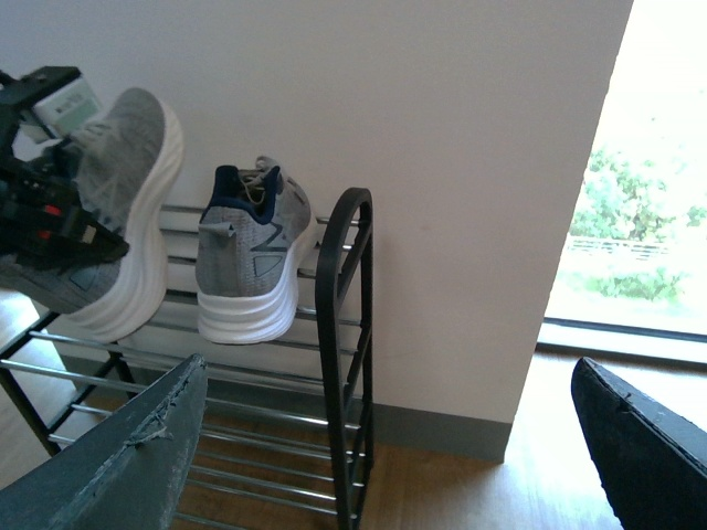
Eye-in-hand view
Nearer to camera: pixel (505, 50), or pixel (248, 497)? pixel (505, 50)
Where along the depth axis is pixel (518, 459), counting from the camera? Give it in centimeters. 83
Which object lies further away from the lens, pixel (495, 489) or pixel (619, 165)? pixel (619, 165)
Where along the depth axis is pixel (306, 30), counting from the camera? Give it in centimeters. 48
